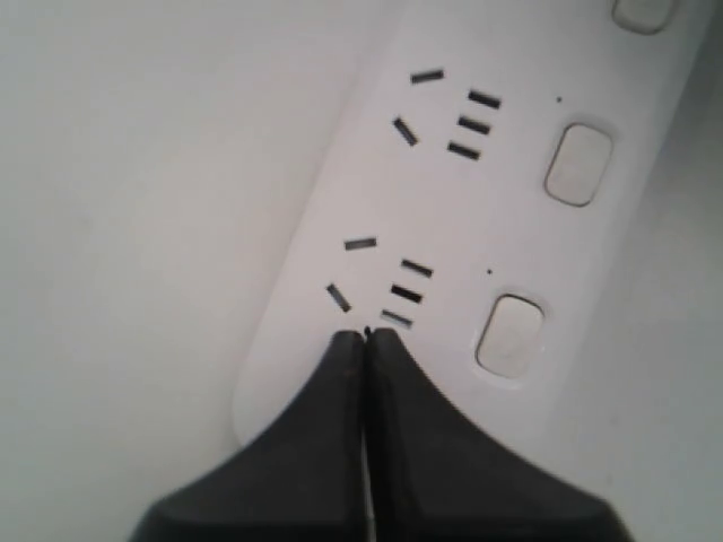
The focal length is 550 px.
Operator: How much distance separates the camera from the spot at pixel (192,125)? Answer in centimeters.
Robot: 15
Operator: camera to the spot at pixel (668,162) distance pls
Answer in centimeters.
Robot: 14
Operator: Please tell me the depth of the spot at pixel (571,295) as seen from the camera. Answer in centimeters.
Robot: 12
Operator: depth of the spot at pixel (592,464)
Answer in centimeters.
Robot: 14
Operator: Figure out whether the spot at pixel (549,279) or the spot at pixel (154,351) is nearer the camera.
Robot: spot at pixel (549,279)
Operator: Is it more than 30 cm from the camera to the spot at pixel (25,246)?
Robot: No.
